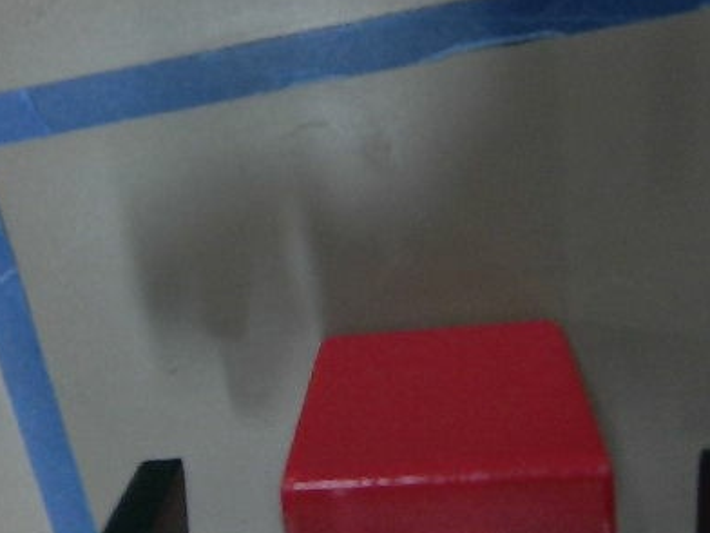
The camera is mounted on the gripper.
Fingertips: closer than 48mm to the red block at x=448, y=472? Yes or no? Yes.
